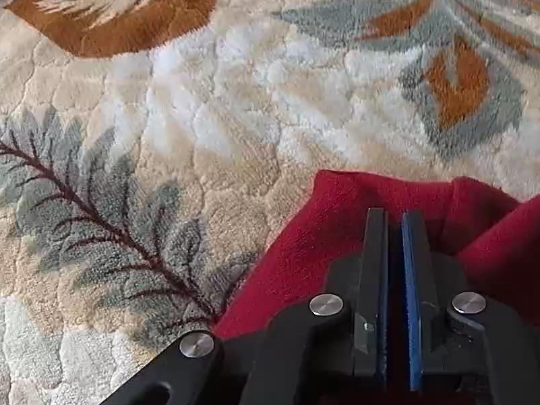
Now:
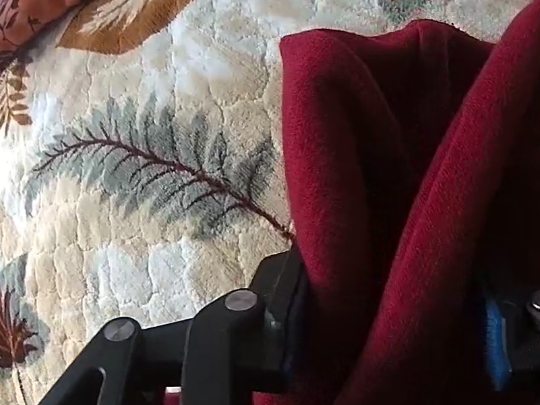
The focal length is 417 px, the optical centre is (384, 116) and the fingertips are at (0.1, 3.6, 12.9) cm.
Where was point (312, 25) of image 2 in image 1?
[349, 136]
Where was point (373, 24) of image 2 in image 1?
[420, 155]
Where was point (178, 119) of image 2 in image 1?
[139, 179]
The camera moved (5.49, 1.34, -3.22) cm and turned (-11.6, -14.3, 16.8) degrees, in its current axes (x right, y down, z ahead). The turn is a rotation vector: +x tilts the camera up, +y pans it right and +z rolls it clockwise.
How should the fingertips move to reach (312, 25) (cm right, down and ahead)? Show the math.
In image 1: (349, 136)
Lens distortion: small
Without the rotation = (349, 136) rotated by (11.6, 14.3, -16.8) degrees = (448, 46)
Shift in x = 448 − 312 = 136 px
Pixels from centre = 448 − 384 = 64 px
Depth = (focal length × move right − pixels from centre × move ahead) / shift = (417 × 5.49 − 64 × (-3.22)) / 136 = (2289.33 − (-206.08)) / 136 = 2495.41 / 136 = 18.3 cm
Right of the camera = (x − centre x) × depth / focal length = (312 − 384) × 18.3 / 417 = -3.2 cm
Down from the camera = (y − centre y) × depth / focal length = (25 − 116) × 18.3 / 417 = -4.0 cm
Offset = (right, down, depth) − fingertips = (-3.2, -4.0, 18.3) − (0.1, 3.6, 12.9) = (-3.3, -7.6, 5.4) cm
Between the fingers? no
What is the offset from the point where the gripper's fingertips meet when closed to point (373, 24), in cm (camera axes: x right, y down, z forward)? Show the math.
In image 1: (420, 155)
Lens distortion: small
Without the rotation = (420, 155) rotated by (11.6, 14.3, -16.8) degrees = (527, 42)
Shift in x = 527 − 373 = 154 px
Pixels from centre = 527 − 384 = 143 px
Depth = (focal length × move right − pixels from centre × move ahead) / shift = (417 × 5.49 − 143 × (-3.22)) / 154 = (2289.33 − (-460.46)) / 154 = 2749.79 / 154 = 17.9 cm
Right of the camera = (x − centre x) × depth / focal length = (373 − 384) × 17.9 / 417 = -0.5 cm
Down from the camera = (y − centre y) × depth / focal length = (24 − 116) × 17.9 / 417 = -3.9 cm
Offset = (right, down, depth) − fingertips = (-0.5, -3.9, 17.9) − (0.1, 3.6, 12.9) = (-0.6, -7.5, 5.0) cm
Between the fingers? no
